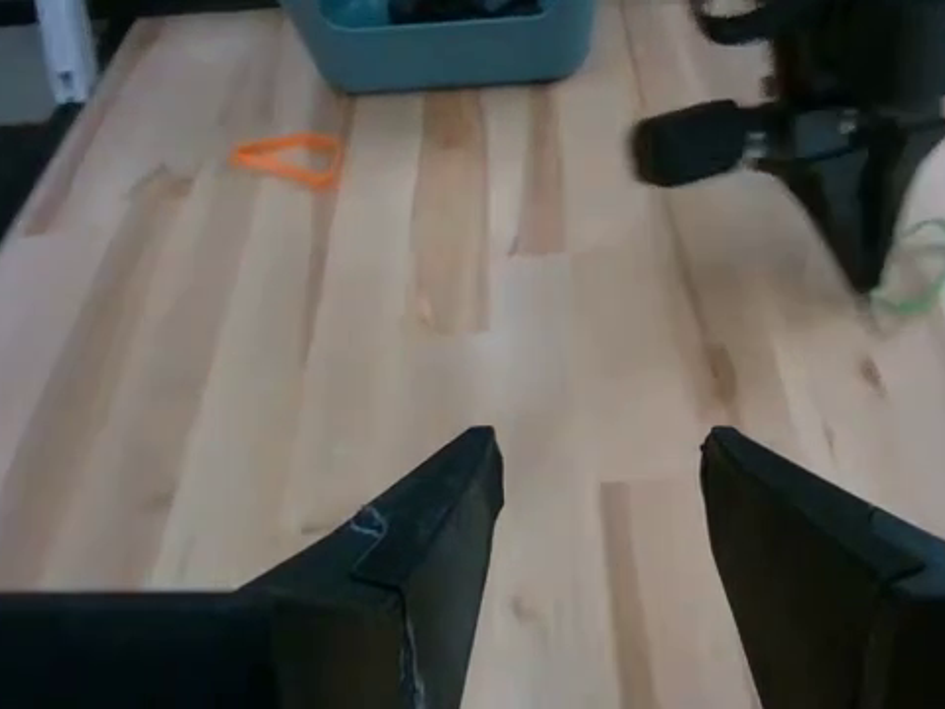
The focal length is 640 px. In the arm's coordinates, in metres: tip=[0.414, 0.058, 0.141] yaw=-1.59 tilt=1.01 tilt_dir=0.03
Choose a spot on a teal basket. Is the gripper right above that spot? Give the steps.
Teal basket: pixel (506, 50)
Where the gripper would land: (610, 653)
Gap right in the image ~ -0.047 m
Gap up in the image ~ 0.335 m
Image right, in the arm's axes = (cos(yaw), sin(yaw)) = (cos(-1.59), sin(-1.59)) = (-0.019, -1.000)
Image up, in the arm's axes = (-sin(yaw), cos(yaw)) = (1.000, -0.019)
Move = gap right * image right + gap up * image up = -0.047 * (-0.019, -1.000) + 0.335 * (1.000, -0.019) = (0.336, 0.041) m
New position = tip + move = (0.414, 0.058) + (0.336, 0.041) = (0.750, 0.099) m
Distance to move = sqrt(0.336**2 + 0.041**2) = 0.338 m
Lined up (within 0.02 m)? 0.338 >= 0.02, so no
